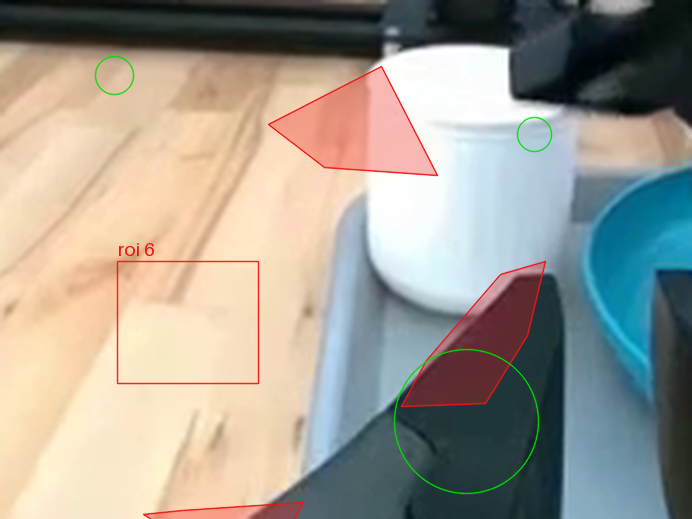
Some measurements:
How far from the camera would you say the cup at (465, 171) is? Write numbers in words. Forty-two centimetres.
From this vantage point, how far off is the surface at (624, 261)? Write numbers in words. Forty-five centimetres.
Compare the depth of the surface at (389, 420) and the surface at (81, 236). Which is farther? The surface at (81, 236).
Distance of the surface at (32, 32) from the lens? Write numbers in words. Eighty centimetres.
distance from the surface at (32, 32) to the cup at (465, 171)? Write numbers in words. Forty-seven centimetres.
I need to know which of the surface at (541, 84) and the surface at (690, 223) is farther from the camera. The surface at (690, 223).
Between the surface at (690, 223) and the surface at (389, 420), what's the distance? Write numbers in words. Forty-three centimetres.
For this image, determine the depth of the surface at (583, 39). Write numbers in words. Thirty centimetres.
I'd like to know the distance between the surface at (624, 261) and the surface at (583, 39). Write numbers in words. Eighteen centimetres.
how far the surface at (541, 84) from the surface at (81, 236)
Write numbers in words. Twenty-eight centimetres.
